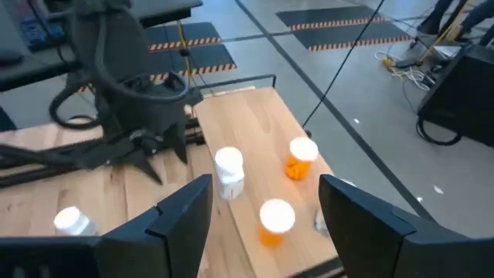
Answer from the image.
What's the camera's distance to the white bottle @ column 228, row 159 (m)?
0.353
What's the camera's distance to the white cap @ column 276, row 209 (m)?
0.325
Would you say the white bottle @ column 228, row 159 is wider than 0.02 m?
Yes.
